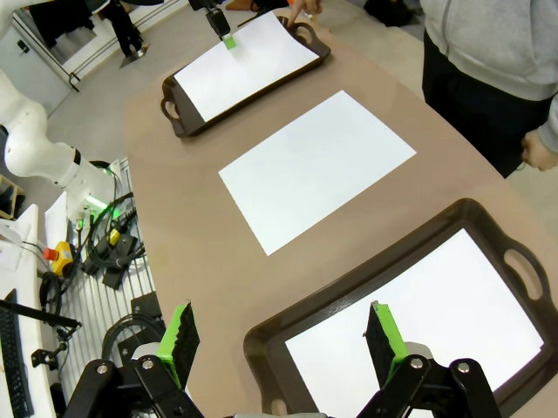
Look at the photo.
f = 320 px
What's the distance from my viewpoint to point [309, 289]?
44.0 centimeters.
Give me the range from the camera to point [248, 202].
53.7 centimeters.
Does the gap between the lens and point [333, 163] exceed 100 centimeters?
No.
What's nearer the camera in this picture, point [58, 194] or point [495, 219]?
Point [495, 219].
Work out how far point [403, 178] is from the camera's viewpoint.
46.9 centimeters.
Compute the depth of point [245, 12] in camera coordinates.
266.7 centimeters.
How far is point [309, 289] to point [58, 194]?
281.4 centimeters.
